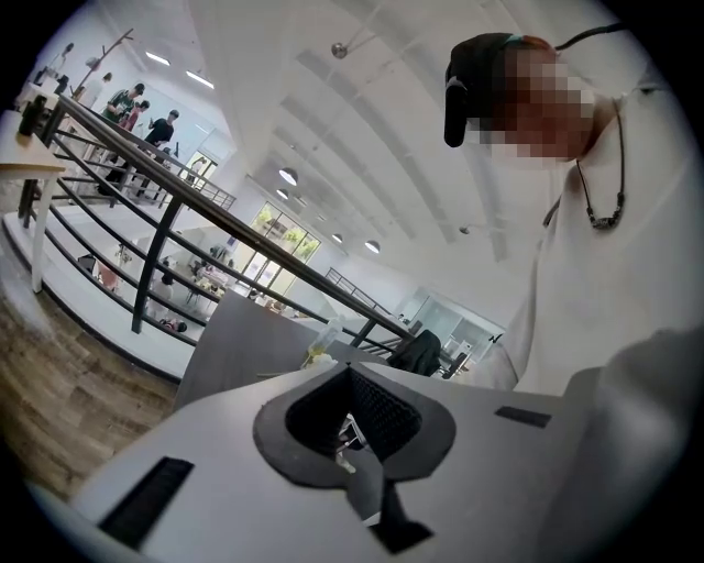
distance from camera to the point at (241, 152): 12.1 ft
the point at (399, 273) camera distance: 18.4 ft
the point at (373, 208) camera range: 17.0 ft
the point at (373, 208) / the point at (241, 152) distance: 14.8 ft
viewer distance to the point at (256, 311): 2.1 ft
the point at (205, 188) camera range: 11.7 ft
the point at (399, 273) ↔ the point at (221, 328) distance: 18.4 ft
distance from camera to the point at (408, 213): 14.7 ft
